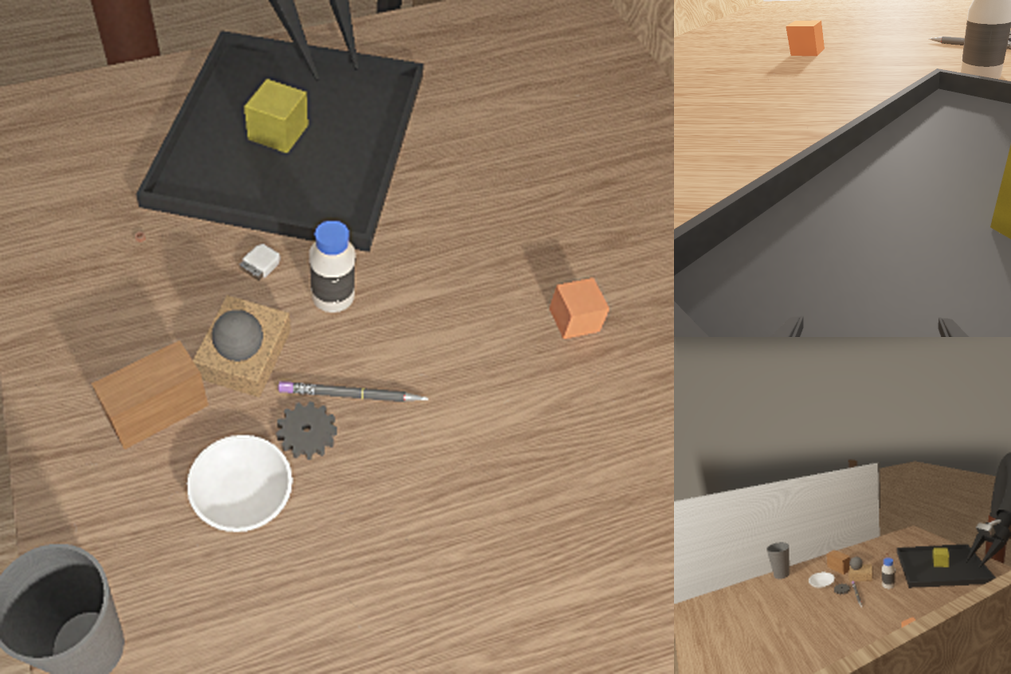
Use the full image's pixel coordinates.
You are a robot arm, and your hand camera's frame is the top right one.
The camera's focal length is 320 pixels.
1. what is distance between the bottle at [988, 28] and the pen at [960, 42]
14.7 centimeters
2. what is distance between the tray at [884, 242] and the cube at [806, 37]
34.6 centimeters
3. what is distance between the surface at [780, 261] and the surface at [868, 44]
39.6 centimeters
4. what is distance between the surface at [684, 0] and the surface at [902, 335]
68.4 centimeters
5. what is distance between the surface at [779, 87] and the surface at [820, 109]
7.6 centimeters
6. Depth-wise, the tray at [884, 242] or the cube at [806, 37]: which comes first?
the tray
